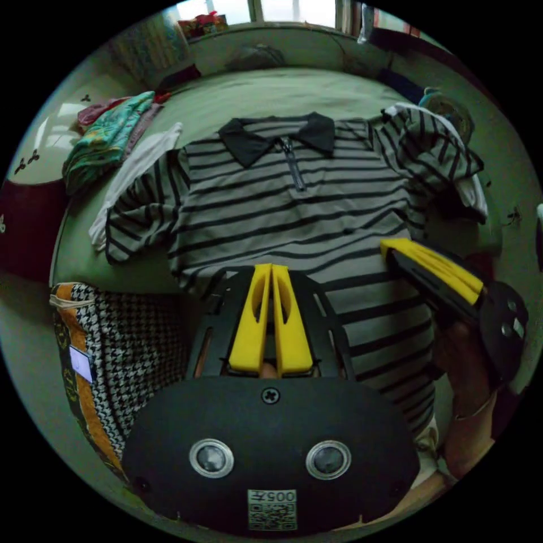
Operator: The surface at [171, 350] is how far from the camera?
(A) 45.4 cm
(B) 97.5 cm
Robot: (A) 45.4 cm
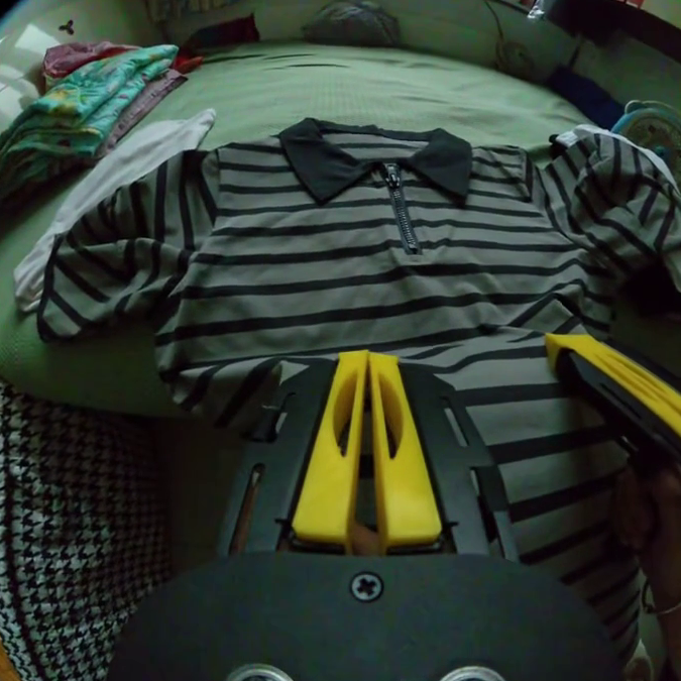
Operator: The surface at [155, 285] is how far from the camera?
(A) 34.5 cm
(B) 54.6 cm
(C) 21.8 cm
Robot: (C) 21.8 cm
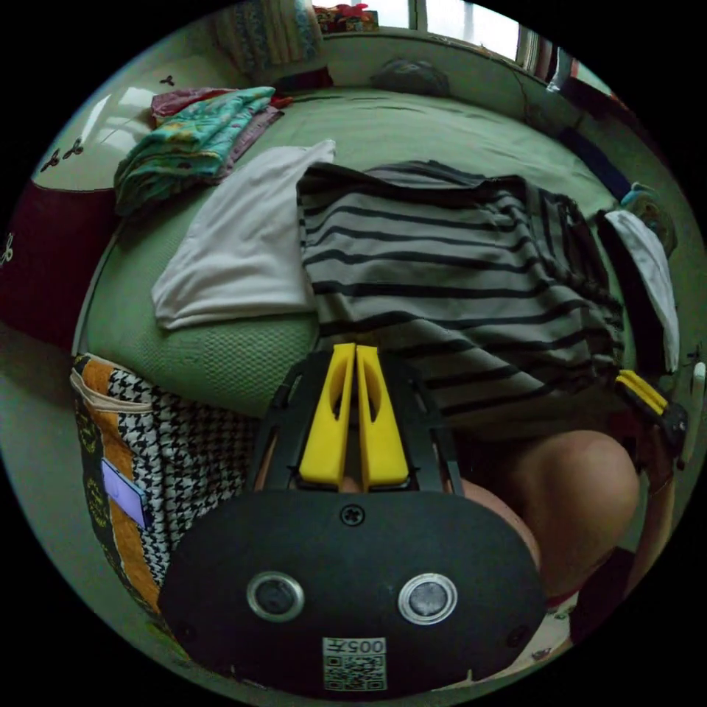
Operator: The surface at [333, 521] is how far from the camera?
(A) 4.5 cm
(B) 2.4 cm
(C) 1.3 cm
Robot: (A) 4.5 cm
